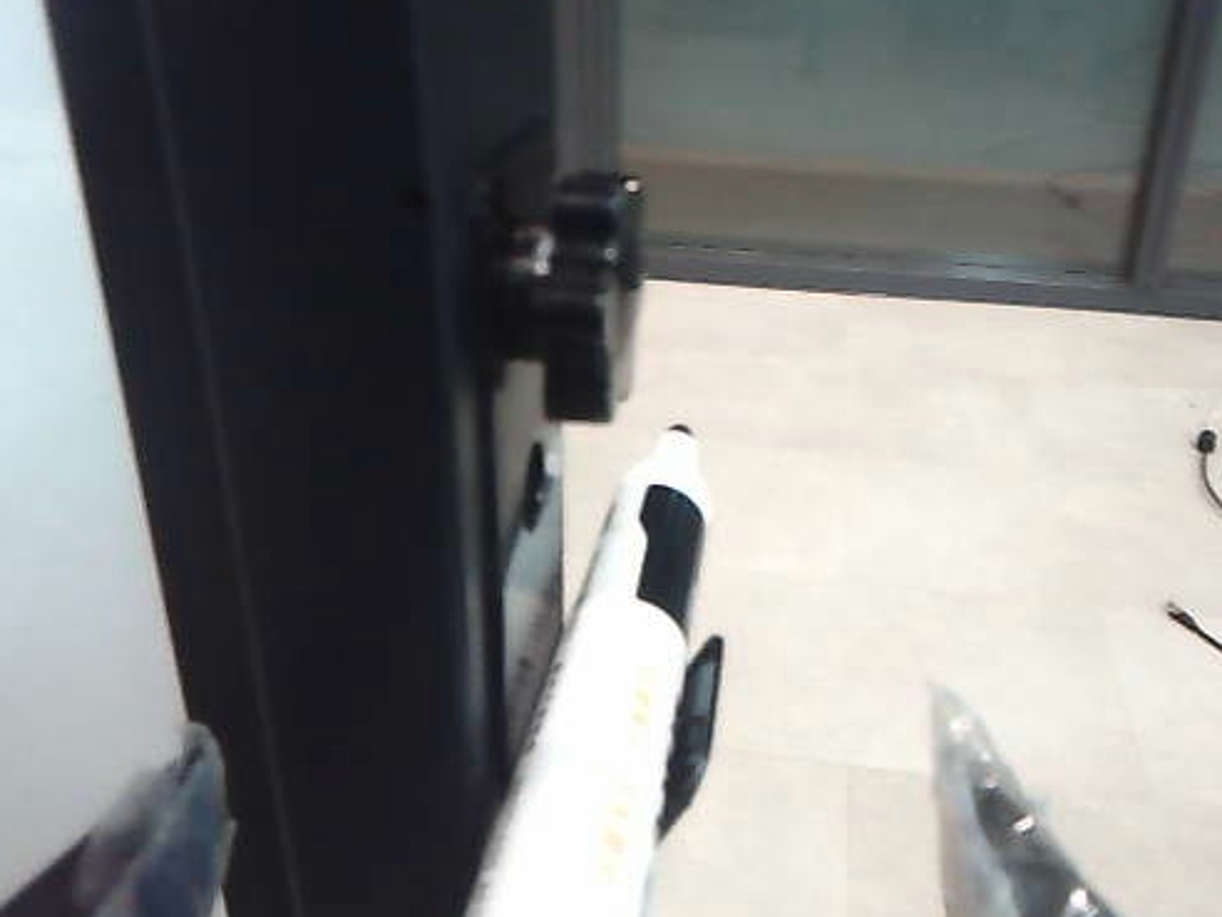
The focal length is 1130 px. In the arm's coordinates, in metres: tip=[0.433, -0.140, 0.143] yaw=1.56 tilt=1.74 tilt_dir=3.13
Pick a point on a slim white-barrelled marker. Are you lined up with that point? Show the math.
Slim white-barrelled marker: pixel (619, 692)
Going straight down, the gripper lands at: (575, 850)
Error right in the picture ≈ 0.002 m
Error up in the picture ≈ 0.019 m
Picture right, in the arm's axes = (cos(yaw), sin(yaw)) = (cos(1.56), sin(1.56)) = (0.011, 1.000)
Picture up, in the arm's axes = (-sin(yaw), cos(yaw)) = (-1.000, 0.011)
Move = error right * picture right + error up * picture up = 0.002 * (0.011, 1.000) + 0.019 * (-1.000, 0.011) = (-0.019, 0.002) m
Target = tip + move = (0.433, -0.140) + (-0.019, 0.002) = (0.414, -0.138) m
Length of the move = sqrt((-0.019)^2 + 0.002^2) = 0.019 m
Lined up (within 0.02 m)? 0.019 < 0.02, so yes
